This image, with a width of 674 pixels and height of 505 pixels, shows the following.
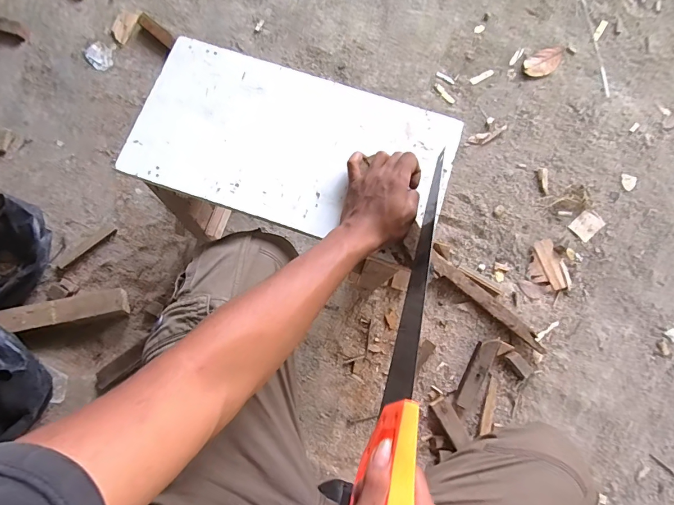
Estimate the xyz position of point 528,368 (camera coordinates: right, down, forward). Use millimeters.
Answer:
(340, 207, 711)

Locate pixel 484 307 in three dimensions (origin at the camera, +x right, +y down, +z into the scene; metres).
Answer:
(0.269, 0.101, 0.727)

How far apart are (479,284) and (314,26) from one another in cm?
66.6

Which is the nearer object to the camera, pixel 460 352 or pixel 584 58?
pixel 460 352

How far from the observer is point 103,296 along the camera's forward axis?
2.155 ft

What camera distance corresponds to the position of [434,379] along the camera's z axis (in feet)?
2.32

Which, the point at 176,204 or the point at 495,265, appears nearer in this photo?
the point at 176,204

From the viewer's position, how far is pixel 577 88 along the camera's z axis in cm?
88.6

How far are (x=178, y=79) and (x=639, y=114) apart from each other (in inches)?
37.42

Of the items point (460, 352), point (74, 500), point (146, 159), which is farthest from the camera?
point (460, 352)

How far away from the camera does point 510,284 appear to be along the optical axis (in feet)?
2.50

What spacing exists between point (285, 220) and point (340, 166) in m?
0.10

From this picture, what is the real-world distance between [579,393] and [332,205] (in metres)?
0.58

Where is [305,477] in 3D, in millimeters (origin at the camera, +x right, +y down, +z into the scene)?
(-34, 236, 407)

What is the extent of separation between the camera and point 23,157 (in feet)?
2.42

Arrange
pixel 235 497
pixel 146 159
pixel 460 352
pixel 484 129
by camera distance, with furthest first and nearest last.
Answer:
pixel 484 129, pixel 460 352, pixel 146 159, pixel 235 497

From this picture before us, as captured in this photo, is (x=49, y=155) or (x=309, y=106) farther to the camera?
(x=49, y=155)

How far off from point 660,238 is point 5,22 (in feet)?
4.64

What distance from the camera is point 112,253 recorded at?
725 mm

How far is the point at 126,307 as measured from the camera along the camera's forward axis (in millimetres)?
694

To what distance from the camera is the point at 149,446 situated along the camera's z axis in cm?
21.4

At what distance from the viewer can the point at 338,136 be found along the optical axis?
1.751 ft

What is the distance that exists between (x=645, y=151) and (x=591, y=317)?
389 mm
